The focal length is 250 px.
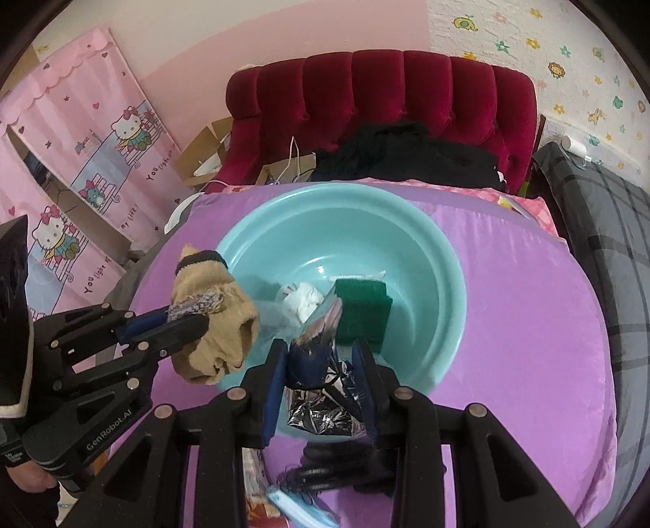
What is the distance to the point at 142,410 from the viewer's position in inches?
3.48

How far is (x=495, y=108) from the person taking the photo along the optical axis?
553 mm

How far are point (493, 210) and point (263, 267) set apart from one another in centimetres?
36.8

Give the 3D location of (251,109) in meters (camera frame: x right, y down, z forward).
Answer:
(-0.280, -0.695, 0.808)

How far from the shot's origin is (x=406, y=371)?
0.213m

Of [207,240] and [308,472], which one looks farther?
[207,240]

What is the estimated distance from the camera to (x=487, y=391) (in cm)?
22.1

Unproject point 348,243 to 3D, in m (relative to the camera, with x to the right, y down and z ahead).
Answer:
(0.036, -0.049, 0.320)

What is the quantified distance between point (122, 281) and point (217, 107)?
1.057 m

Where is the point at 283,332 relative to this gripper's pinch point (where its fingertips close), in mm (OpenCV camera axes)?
(-39, 15, 118)

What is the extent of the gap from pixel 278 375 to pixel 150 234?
136.2 cm

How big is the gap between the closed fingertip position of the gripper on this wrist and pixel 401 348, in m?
0.164

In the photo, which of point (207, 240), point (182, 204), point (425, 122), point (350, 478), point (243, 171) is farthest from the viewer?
point (182, 204)

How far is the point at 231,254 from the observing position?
0.924 ft

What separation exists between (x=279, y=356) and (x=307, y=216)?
0.232 metres

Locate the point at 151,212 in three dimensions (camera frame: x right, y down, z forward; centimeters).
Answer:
(-89.9, -36.8, 106.9)

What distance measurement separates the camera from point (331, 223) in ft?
1.014

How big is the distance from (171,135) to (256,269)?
4.642 feet

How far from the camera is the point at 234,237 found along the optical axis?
0.921 feet

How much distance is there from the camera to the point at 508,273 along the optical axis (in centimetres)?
27.4

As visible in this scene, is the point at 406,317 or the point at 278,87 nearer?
the point at 406,317

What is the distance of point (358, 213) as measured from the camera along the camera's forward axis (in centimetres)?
28.9

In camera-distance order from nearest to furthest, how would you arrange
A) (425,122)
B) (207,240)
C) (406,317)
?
(406,317) → (207,240) → (425,122)

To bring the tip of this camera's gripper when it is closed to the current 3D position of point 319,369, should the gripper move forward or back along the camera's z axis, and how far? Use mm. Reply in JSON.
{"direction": "back", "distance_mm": 22}

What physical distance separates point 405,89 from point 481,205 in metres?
0.622

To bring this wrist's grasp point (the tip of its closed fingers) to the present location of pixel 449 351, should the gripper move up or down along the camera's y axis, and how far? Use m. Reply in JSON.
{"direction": "down", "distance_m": 0.020}
